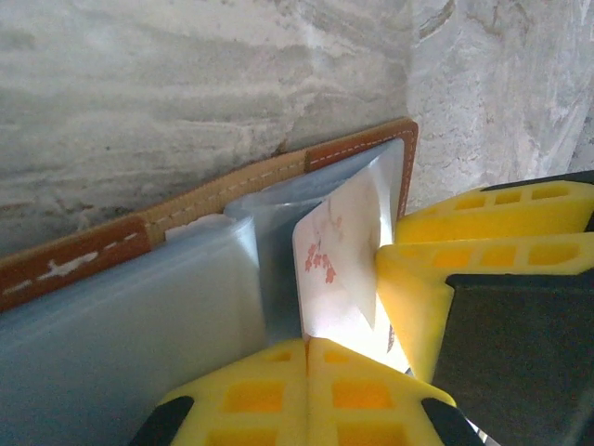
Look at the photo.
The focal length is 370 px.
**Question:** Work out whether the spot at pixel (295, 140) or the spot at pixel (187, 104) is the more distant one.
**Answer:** Comparing the spot at pixel (295, 140) with the spot at pixel (187, 104), the object at greater depth is the spot at pixel (295, 140).

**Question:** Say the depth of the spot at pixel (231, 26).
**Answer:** Measured from the camera, the spot at pixel (231, 26) is 2.6 inches away.

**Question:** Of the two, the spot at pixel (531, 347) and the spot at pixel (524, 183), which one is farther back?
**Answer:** Comparing the spot at pixel (531, 347) with the spot at pixel (524, 183), the object at greater depth is the spot at pixel (524, 183).

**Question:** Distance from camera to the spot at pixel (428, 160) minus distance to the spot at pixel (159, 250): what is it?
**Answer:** Relative to the camera, the spot at pixel (428, 160) is deeper than the spot at pixel (159, 250) by 3.4 inches.

